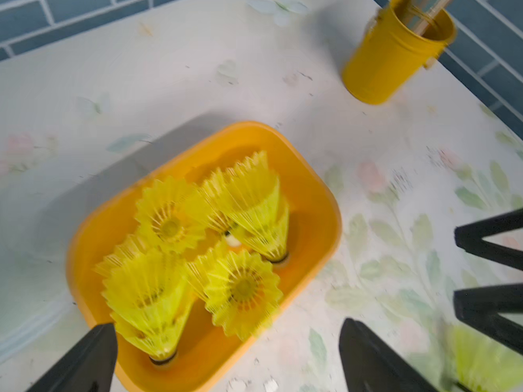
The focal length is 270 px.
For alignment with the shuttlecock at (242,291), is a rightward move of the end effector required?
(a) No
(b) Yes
(b)

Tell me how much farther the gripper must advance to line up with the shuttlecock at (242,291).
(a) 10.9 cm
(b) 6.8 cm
(a)

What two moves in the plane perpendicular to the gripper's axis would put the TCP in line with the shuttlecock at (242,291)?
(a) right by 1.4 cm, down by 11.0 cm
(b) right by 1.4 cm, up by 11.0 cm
(a)

